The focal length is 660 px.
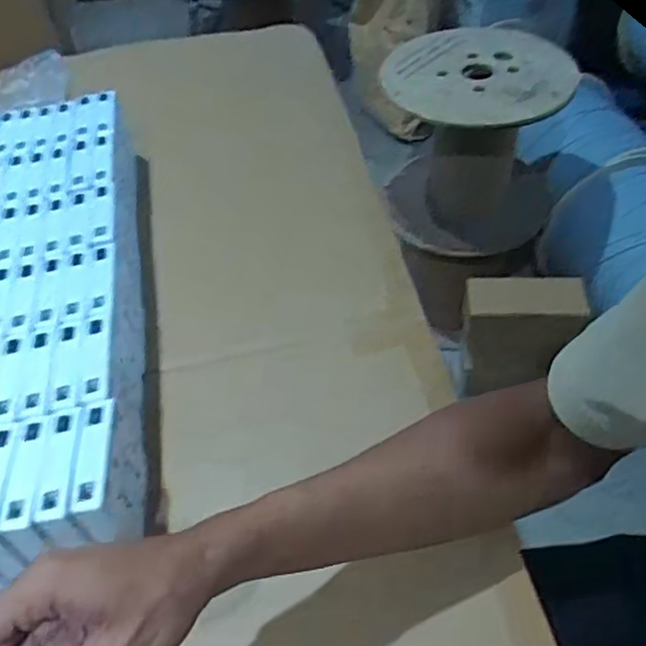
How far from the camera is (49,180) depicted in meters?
0.65

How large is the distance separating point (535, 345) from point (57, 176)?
2.978 feet

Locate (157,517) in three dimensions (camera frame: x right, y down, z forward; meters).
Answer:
(-0.125, 0.147, 0.502)

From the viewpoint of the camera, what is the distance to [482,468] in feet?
1.36

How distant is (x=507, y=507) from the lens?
430 millimetres

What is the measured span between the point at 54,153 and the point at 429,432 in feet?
1.61

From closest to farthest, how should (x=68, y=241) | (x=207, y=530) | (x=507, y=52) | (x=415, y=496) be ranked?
(x=207, y=530) < (x=415, y=496) < (x=68, y=241) < (x=507, y=52)

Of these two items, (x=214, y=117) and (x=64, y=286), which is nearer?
(x=64, y=286)

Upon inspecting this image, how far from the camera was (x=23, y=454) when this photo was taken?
1.464 ft

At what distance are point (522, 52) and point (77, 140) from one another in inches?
34.75

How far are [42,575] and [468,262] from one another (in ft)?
3.60

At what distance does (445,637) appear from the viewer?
0.43 metres

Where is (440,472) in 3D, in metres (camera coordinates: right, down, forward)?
(0.072, 0.091, 0.407)

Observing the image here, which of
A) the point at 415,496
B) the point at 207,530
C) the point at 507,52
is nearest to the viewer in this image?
the point at 207,530

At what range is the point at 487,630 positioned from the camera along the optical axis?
42.9 cm

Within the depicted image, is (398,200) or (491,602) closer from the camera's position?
(491,602)

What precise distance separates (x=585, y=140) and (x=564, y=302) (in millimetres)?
423

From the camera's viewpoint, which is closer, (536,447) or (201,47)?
(536,447)

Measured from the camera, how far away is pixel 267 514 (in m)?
0.37

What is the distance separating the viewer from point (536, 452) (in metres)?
0.43

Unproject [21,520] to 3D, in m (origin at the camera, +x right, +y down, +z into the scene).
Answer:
(-0.188, 0.123, 0.414)

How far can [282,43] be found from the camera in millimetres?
1069

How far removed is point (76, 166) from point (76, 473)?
350 millimetres
